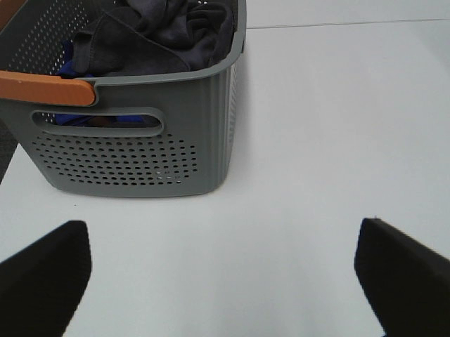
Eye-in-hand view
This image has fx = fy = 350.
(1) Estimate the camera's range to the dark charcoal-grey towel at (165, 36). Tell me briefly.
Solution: Approximately 503 mm.
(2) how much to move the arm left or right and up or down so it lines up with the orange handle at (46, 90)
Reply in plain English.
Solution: Needs 142 mm left and 19 mm up to point at the orange handle at (46, 90).
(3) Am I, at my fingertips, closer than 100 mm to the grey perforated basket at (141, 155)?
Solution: no
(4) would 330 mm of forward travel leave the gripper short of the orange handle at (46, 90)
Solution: no
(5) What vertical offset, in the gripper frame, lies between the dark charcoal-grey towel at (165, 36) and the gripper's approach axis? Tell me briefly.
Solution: 52 mm up relative to the gripper axis.
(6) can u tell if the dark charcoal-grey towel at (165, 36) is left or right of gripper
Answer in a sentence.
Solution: The answer is left.
